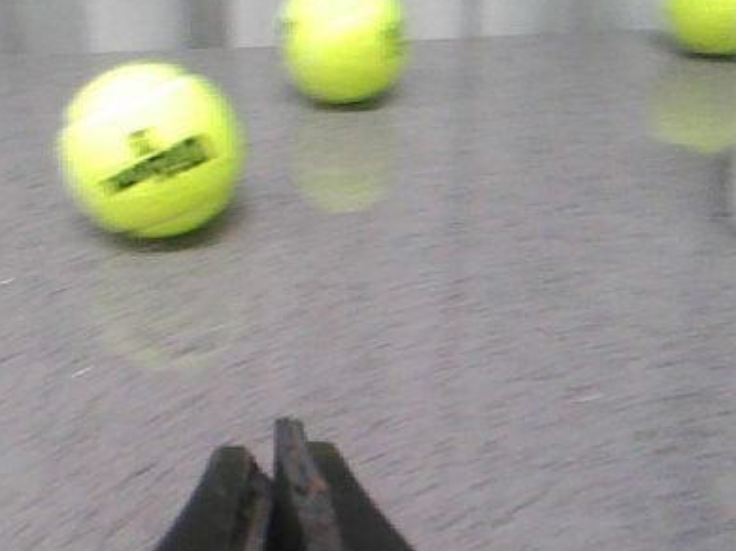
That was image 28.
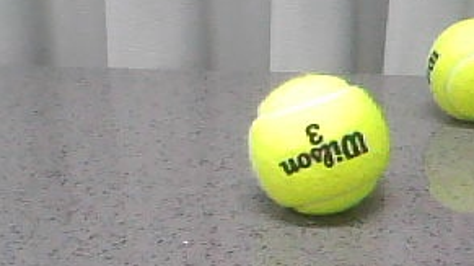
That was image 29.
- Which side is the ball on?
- Right
